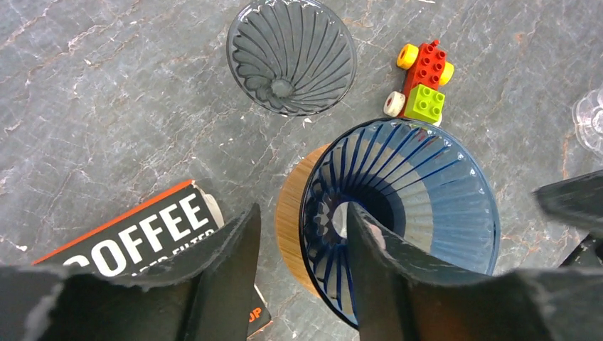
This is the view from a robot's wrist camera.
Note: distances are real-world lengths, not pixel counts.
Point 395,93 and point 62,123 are 33.3 centimetres apart.
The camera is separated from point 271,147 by 32.5 centimetres.
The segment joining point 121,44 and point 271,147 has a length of 18.0 centimetres.
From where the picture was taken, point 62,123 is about 28.4 centimetres away.
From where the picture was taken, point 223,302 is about 8.1 centimetres away.
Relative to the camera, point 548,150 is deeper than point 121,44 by 10.3 centimetres.
